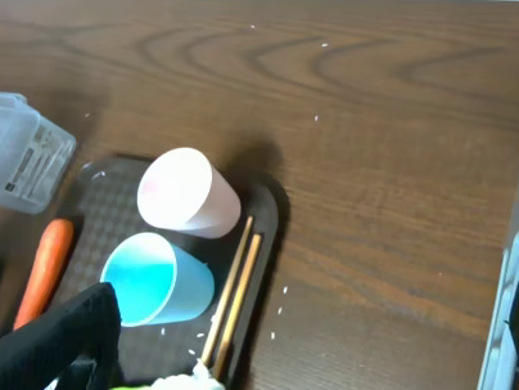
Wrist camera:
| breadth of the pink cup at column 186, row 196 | 0.10 m |
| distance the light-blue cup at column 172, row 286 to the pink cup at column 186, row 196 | 0.08 m |
